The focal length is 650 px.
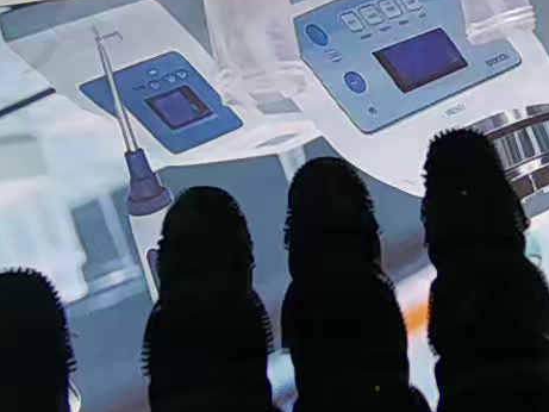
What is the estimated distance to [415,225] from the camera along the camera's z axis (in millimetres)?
790

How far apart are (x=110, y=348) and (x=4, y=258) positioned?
0.408 feet

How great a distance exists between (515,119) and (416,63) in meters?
0.19

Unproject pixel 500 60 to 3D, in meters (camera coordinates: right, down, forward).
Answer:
(0.326, -0.210, 0.892)

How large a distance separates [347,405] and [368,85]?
0.71 m

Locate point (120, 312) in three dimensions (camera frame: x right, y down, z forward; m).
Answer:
(-0.141, 0.099, 0.644)

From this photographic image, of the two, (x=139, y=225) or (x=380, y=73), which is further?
(x=380, y=73)

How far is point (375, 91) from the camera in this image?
78.2 centimetres

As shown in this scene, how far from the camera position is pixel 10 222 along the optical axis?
60.8 centimetres

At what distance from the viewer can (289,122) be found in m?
0.73

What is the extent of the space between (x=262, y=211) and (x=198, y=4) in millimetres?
229

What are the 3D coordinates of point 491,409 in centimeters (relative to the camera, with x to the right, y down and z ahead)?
(3.3, 3.0, 9.5)

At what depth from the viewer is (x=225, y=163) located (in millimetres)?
691

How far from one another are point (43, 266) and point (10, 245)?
3.3 cm

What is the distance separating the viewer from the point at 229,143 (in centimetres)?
69.5

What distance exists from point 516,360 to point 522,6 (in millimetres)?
212

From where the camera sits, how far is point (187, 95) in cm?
67.7

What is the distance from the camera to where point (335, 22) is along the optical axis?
0.76 metres

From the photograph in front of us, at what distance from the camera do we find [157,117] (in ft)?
2.18
